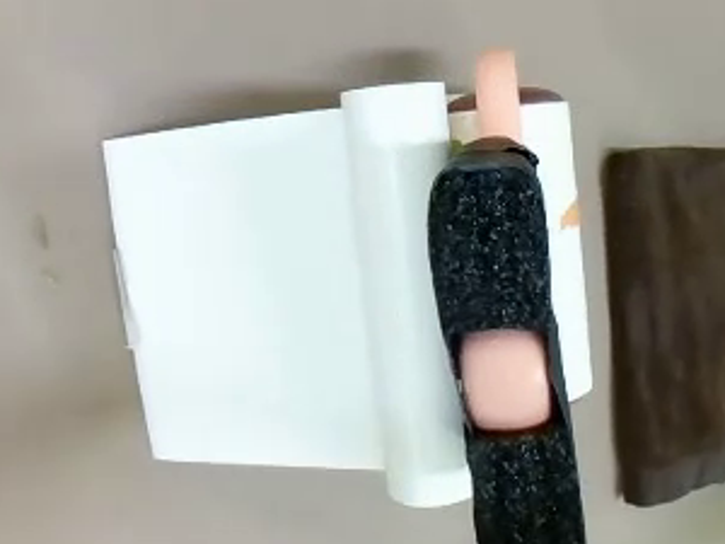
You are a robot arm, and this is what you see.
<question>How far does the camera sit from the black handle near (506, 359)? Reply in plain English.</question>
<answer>It's roughly 5.9 inches from the lens.</answer>
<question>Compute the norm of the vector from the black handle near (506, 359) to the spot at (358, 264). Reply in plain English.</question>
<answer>The distance is about 3.1 inches.</answer>
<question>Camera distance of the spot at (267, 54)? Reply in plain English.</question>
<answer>About 11.3 inches from the camera.</answer>
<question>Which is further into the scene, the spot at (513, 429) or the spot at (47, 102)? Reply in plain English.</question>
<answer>The spot at (47, 102) is the farther one.</answer>
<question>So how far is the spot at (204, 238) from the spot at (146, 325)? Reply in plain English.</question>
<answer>Best guess: 1.5 inches.</answer>
